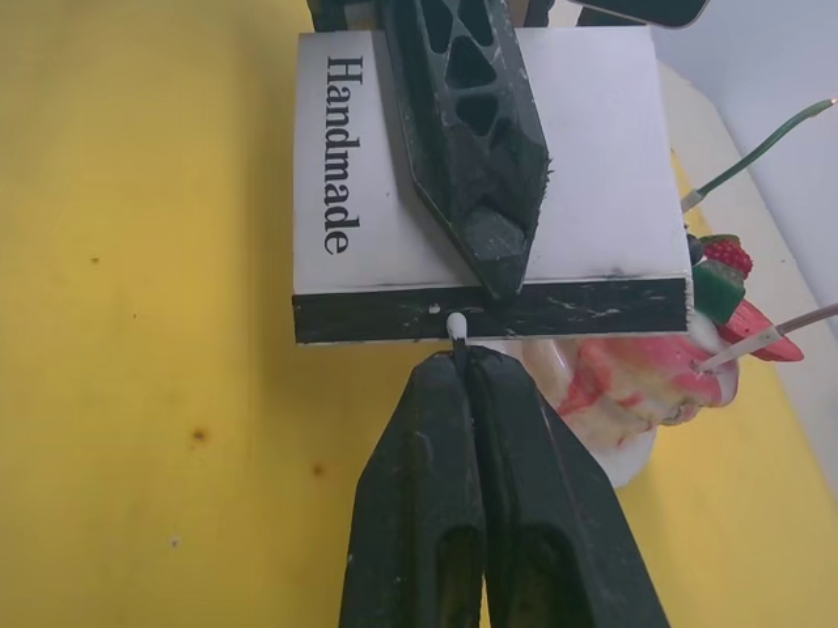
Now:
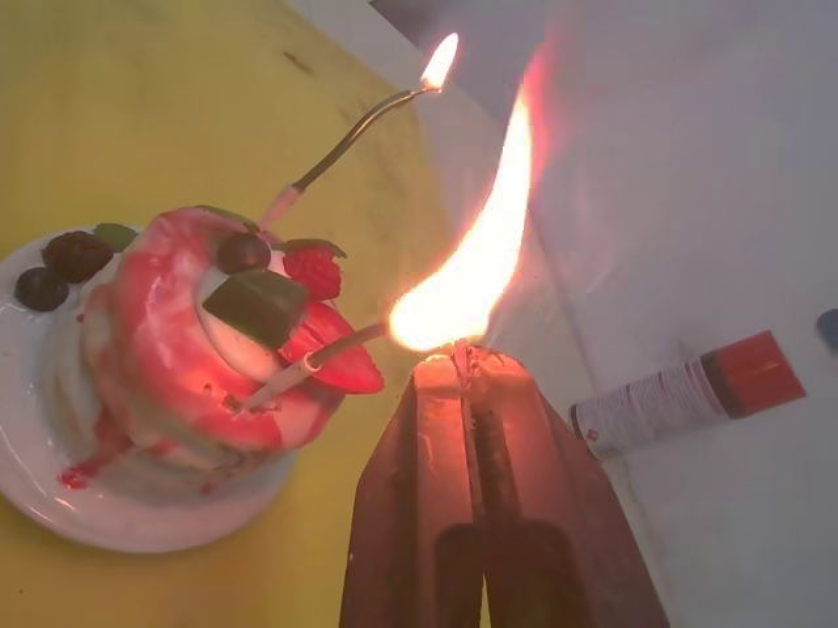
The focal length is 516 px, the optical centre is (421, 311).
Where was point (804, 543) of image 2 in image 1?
out of view
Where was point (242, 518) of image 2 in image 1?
[631, 469]
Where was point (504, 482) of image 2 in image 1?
on the gripper
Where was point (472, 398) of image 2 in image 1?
on the gripper
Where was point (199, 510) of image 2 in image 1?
[603, 459]
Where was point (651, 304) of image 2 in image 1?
out of view
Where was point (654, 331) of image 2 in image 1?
out of view
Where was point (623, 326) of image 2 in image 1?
out of view
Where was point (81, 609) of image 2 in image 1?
hidden
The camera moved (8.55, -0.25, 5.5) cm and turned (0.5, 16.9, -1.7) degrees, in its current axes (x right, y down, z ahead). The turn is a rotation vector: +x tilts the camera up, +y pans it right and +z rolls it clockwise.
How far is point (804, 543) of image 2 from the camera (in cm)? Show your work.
Same point in image 1: out of view, so can't triangulate
Estimated depth ≈ 46.5 cm
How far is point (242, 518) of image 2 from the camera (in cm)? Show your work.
Same point in image 1: (631, 469)
Lens distortion: small
With the camera's turn undone = (631, 469) rotated by (-0.5, -16.9, 1.7) degrees = (464, 466)
Disparity in x = 464 - 242 = 222 px
Pixels from centre = 464 - 421 = 43 px
Depth = (focal length × move right - pixels from centre × move ahead) / disparity = (516 × 8.55 - 43 × 5.5) / 222 = (4411.8 - 236.5) / 222 = 4175.3 / 222 = 18.8 cm
